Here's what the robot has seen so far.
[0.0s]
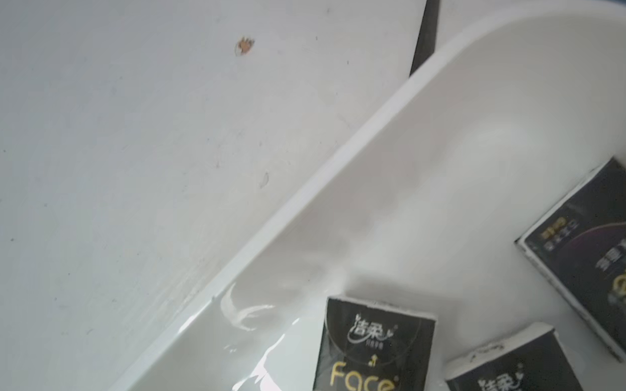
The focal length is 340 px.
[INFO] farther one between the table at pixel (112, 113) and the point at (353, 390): the table at pixel (112, 113)
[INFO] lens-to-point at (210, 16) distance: 21 cm
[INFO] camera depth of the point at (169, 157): 20 cm
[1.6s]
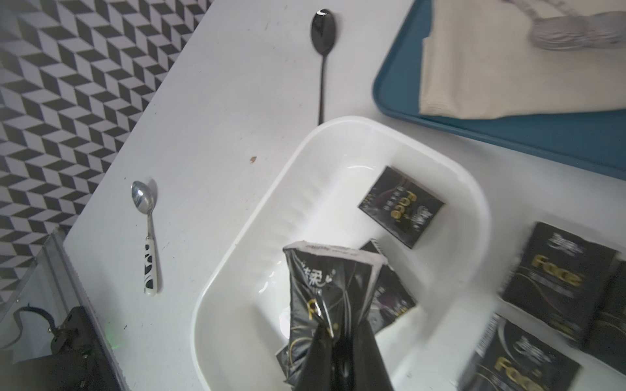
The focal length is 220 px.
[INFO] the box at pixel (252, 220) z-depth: 19 cm
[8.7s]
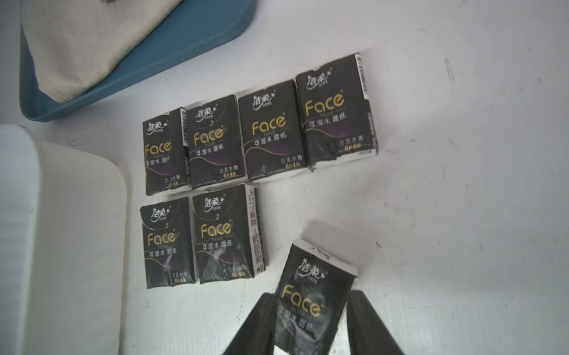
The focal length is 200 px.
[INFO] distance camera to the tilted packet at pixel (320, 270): 12 cm
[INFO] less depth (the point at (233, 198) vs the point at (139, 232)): the point at (233, 198)
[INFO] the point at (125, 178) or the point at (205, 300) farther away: the point at (125, 178)
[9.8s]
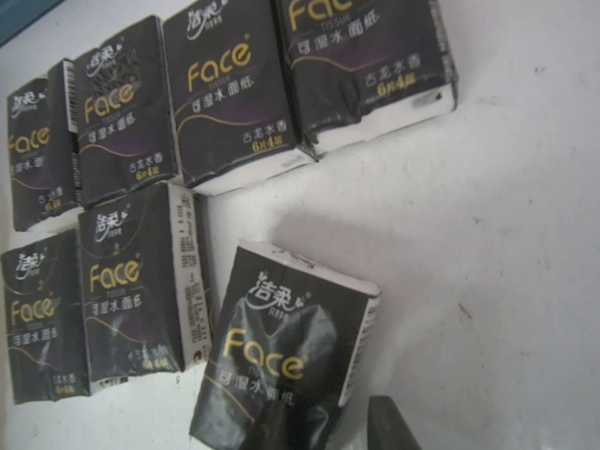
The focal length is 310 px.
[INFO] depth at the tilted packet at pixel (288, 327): 8 cm
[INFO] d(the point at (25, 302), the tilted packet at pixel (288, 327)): 12 cm
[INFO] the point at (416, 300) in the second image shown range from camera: 18 cm
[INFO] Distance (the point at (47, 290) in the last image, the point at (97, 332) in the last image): 3 cm
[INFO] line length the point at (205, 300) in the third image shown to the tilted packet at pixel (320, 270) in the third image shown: 11 cm
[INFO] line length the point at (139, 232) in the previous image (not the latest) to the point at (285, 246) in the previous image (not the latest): 15 cm
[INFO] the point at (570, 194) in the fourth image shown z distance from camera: 9 cm
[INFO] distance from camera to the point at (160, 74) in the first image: 21 cm
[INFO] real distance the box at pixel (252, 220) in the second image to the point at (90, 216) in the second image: 44 cm
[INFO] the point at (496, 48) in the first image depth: 10 cm
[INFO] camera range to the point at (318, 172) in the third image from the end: 21 cm
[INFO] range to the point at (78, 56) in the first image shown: 23 cm
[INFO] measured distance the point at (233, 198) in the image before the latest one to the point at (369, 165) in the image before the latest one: 10 cm
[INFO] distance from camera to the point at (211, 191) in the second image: 31 cm
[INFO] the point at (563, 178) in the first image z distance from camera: 13 cm
